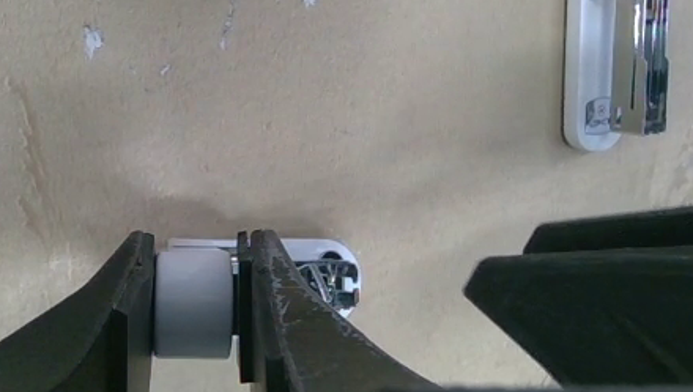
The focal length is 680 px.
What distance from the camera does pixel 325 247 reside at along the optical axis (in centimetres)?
22.2

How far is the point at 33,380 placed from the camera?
6.8cm

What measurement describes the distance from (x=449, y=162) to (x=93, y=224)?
135mm

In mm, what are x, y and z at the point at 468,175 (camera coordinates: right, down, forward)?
(45, -8, 269)

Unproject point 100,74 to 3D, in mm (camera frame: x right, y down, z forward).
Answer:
(-69, -34, 179)

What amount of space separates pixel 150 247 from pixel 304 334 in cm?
5.2

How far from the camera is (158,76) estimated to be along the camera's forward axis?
0.620 feet

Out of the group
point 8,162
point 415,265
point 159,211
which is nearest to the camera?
point 8,162

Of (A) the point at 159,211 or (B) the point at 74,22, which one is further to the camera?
(A) the point at 159,211

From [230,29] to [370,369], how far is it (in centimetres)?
14.4

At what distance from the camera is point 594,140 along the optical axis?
0.292 metres

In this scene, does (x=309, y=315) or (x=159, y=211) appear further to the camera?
(x=159, y=211)

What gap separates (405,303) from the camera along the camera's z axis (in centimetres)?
26.4

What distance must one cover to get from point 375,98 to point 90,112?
0.325 feet

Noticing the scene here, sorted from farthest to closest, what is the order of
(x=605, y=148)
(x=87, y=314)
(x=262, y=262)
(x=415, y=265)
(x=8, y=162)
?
1. (x=605, y=148)
2. (x=415, y=265)
3. (x=8, y=162)
4. (x=262, y=262)
5. (x=87, y=314)

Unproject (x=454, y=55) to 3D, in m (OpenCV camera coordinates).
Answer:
(0.039, -0.052, 0.252)

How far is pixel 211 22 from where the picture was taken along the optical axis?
0.640ft

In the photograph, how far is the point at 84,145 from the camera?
7.11 inches

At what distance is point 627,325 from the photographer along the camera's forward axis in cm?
16.3

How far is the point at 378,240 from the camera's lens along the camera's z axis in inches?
9.83

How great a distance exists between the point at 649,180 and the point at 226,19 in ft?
0.748

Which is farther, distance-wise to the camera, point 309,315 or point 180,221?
point 180,221
